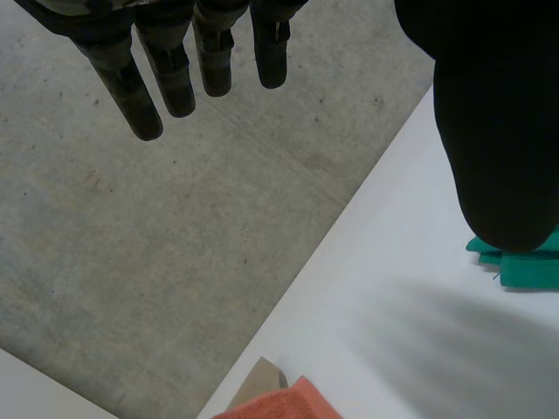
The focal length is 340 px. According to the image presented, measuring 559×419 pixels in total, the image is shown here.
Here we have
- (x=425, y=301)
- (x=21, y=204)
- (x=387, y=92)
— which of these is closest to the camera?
(x=425, y=301)

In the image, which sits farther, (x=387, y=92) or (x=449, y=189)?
(x=387, y=92)

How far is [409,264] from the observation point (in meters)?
0.354

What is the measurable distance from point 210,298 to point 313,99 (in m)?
0.437

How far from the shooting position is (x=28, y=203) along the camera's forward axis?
0.592 metres

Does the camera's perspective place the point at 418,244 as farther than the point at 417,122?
No

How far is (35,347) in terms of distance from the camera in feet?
1.957

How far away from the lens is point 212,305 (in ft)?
2.129

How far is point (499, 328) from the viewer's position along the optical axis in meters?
0.221

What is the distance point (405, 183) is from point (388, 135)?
24.8 cm

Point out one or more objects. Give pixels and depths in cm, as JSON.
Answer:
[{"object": "orange cloth", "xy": [279, 404], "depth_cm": 33.6}, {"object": "green towel", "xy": [524, 266], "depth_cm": 22.1}]

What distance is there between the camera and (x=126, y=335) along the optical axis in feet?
2.042

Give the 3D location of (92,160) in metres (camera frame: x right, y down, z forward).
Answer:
(-0.337, -0.094, 0.610)

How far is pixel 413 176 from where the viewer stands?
486mm

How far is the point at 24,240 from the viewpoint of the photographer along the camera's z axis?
59.2 centimetres

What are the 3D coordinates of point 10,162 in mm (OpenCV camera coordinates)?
(-467, -86, 587)

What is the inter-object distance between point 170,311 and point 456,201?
0.517 meters

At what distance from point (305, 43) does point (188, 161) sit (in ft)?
1.079
